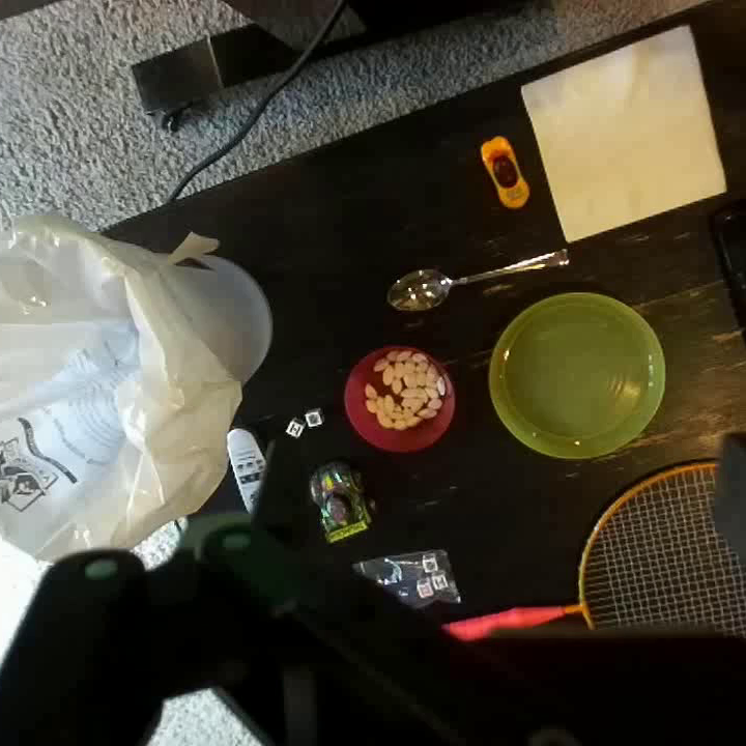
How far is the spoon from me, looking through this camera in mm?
835 millimetres
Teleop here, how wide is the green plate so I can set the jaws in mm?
187 millimetres
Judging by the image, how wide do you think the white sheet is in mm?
168 millimetres
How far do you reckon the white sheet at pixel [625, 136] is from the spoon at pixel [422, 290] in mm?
258 millimetres
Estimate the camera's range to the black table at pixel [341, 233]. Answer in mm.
833 millimetres
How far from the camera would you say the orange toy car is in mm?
790 millimetres
